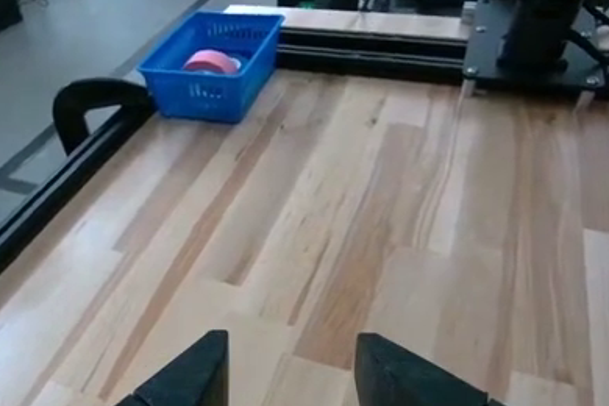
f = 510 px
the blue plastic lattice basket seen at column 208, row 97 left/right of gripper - Left.
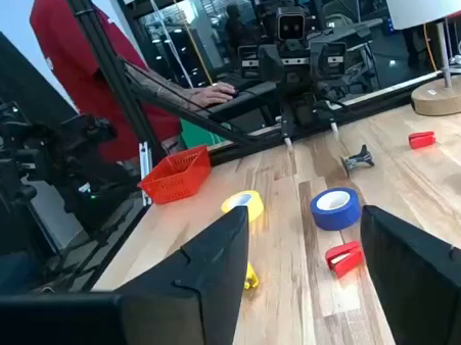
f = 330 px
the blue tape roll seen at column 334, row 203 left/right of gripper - Right.
